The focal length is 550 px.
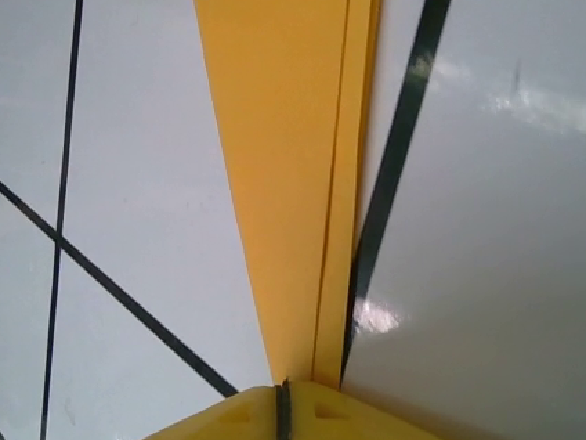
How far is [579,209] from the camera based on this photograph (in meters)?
0.064

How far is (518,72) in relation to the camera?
0.218 ft

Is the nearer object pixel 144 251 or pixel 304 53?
pixel 304 53

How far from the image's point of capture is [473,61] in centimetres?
7.0

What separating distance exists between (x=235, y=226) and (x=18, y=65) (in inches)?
4.22

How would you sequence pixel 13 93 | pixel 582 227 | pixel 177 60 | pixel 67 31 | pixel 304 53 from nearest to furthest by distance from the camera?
pixel 582 227 → pixel 304 53 → pixel 177 60 → pixel 67 31 → pixel 13 93

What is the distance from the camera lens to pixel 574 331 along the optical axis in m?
0.065

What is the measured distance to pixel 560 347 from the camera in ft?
0.219

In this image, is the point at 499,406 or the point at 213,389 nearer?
the point at 499,406

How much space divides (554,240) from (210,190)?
0.210ft

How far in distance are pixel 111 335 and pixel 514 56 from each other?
0.117 metres

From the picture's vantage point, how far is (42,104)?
156 mm

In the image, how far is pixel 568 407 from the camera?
6.7 cm

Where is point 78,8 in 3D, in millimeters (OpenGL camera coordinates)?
(-55, 54, -136)

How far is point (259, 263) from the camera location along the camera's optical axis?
0.098m

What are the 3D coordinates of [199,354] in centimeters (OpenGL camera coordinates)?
(-2.0, -2.9, -11.6)

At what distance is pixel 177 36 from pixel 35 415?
0.470ft
